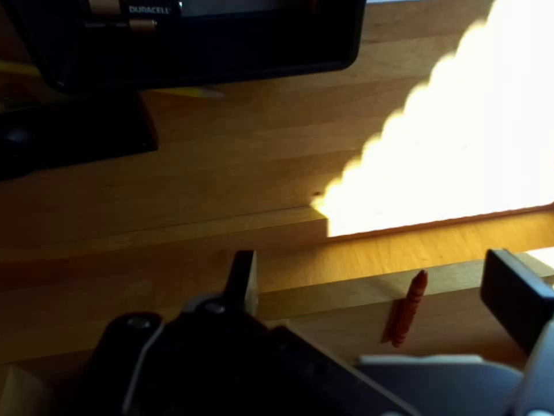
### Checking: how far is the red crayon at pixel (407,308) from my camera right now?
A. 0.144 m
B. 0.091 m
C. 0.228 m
C. 0.228 m

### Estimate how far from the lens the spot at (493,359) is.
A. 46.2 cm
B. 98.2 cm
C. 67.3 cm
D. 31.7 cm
D. 31.7 cm

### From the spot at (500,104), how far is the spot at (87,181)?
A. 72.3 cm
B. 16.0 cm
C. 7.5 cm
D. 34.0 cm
D. 34.0 cm

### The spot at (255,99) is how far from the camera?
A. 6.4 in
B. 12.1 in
B. 12.1 in

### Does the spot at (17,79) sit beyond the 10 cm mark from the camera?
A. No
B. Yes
B. Yes

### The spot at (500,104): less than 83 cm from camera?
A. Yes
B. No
A. Yes

